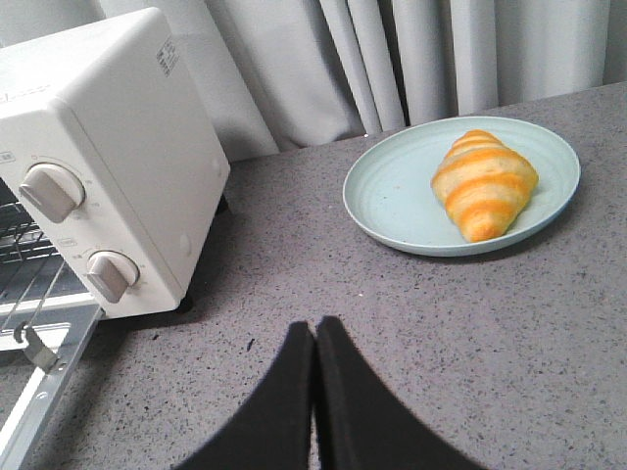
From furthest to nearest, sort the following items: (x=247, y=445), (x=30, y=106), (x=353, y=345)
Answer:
(x=30, y=106), (x=353, y=345), (x=247, y=445)

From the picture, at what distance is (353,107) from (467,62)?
0.139m

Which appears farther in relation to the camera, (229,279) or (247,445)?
(229,279)

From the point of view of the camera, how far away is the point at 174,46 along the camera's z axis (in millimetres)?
435

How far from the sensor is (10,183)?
0.311 m

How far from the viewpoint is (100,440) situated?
334 millimetres

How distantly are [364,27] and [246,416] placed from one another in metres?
0.501

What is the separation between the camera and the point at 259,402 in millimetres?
78

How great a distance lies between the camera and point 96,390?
37.0cm

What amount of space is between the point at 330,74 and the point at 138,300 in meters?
0.337

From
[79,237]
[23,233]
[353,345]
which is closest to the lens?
[353,345]

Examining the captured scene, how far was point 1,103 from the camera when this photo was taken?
29.5 cm

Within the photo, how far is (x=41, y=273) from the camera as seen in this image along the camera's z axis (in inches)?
17.62

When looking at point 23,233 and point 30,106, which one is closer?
point 30,106

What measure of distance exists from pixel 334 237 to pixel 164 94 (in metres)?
0.192

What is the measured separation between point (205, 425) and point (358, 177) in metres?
0.263

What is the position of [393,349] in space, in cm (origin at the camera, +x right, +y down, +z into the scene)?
(5.2, 8.6, 33.2)

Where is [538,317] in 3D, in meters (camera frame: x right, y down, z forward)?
(0.147, 0.062, 0.321)

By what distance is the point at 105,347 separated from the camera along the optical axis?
405 mm

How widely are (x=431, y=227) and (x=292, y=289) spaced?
0.130 m

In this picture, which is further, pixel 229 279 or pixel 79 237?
pixel 229 279

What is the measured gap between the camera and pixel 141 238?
340mm

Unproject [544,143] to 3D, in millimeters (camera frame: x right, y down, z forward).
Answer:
(206, -74, 440)
